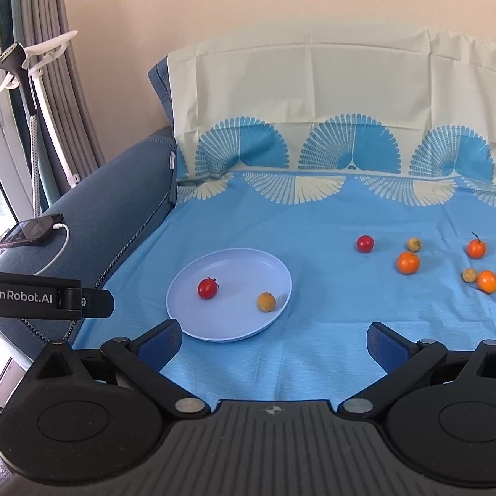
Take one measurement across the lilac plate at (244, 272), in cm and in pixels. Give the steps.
Real span ≈ 19.6 cm
Edge pixels: (167, 310), (291, 279)
Span in pixels = √((291 − 167)² + (310 − 279)²) = 128 px
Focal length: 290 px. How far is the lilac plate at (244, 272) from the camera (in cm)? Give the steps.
Depth = focal length × real span ÷ span in pixels = 290 × 19.6 ÷ 128 = 44.4 cm
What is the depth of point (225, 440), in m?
0.046
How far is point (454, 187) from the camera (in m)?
0.610
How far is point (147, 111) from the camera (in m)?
0.870
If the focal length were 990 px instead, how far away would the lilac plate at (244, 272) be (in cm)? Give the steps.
Depth = focal length × real span ÷ span in pixels = 990 × 19.6 ÷ 128 = 151.6 cm
